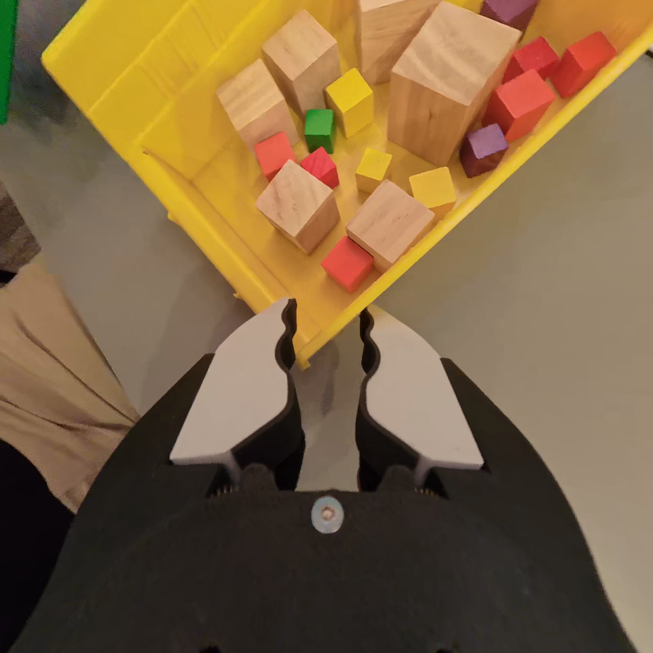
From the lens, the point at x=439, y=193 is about 17 cm away.
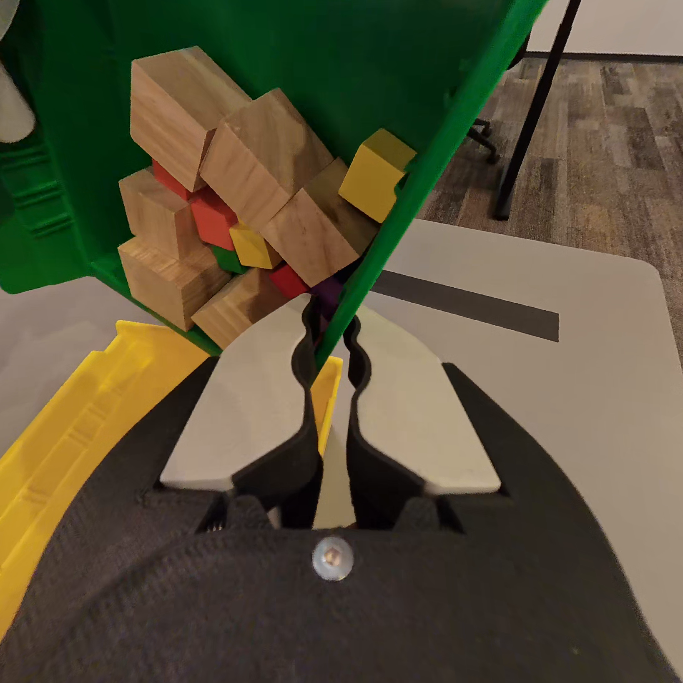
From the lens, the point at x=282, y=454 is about 7 cm away.
